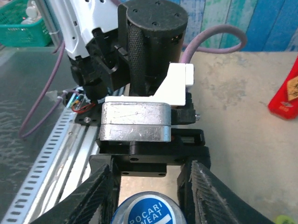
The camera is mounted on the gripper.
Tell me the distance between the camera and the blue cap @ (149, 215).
10.1 centimetres.
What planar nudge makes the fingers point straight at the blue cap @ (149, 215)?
Left 0.1 centimetres, then down 2.5 centimetres.
